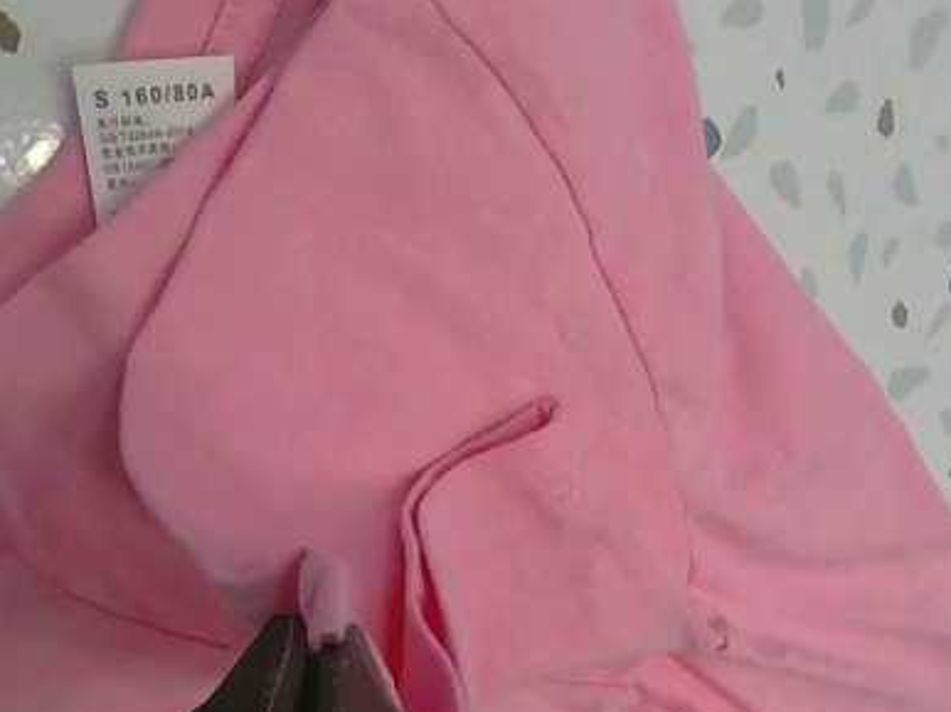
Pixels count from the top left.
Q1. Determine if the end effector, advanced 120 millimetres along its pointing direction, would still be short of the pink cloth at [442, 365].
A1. No.

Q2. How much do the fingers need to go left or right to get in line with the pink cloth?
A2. Right 25 millimetres.

